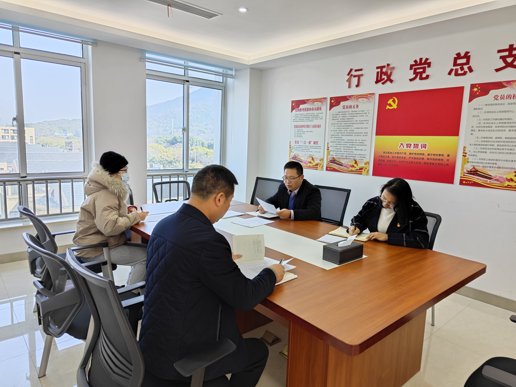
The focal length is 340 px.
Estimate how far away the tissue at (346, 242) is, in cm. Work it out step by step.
Endpoints: (338, 246), (357, 235)
Actual span: about 13.1 cm
Span in the image = sqrt((357 - 338)^2 + (246 - 235)^2) = 22 px
Depth = focal length * actual span / span in the image = 340 * 13.1 / 22 = 202.5 cm
